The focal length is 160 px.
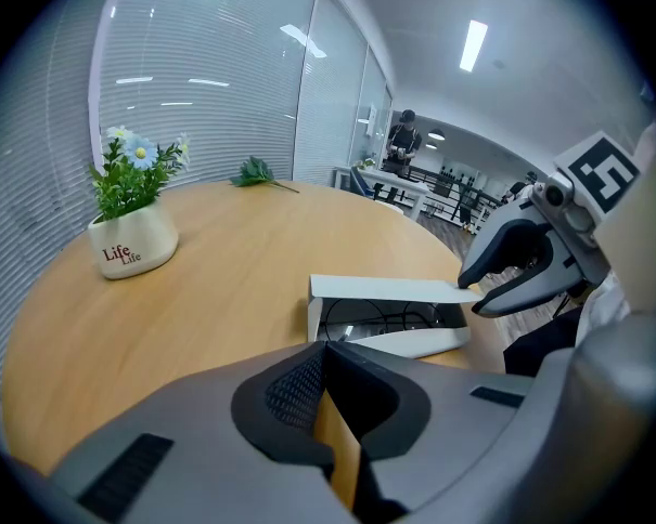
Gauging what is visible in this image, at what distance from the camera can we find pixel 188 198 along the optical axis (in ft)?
1.300

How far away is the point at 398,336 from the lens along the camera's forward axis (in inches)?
4.86

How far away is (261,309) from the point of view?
0.148 metres

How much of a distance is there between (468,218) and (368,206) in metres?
4.480

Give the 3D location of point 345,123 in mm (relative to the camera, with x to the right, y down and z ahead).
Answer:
(208, -1589, 1560)

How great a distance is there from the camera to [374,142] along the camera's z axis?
2584mm

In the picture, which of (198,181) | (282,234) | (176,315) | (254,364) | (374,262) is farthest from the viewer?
(198,181)

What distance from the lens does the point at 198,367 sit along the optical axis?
91mm

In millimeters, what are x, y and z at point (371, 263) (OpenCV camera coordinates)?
(65, 2, 241)

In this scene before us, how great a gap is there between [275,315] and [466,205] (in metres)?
4.904

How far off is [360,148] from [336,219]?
2.484 m

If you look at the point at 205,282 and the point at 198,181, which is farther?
the point at 198,181

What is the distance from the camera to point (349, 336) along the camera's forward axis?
0.135 meters

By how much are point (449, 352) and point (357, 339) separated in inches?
3.88

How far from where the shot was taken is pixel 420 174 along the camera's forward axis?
3.559 meters

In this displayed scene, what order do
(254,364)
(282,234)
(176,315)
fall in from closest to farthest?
(254,364) < (176,315) < (282,234)

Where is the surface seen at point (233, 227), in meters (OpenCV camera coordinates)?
(-0.173, -0.064, 0.273)

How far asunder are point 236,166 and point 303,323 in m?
0.985

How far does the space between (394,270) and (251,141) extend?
1.040 meters

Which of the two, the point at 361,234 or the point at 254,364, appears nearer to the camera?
the point at 254,364

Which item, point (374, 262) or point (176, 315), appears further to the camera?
point (374, 262)

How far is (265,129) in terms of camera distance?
808 millimetres

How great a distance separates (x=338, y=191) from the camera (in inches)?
25.50
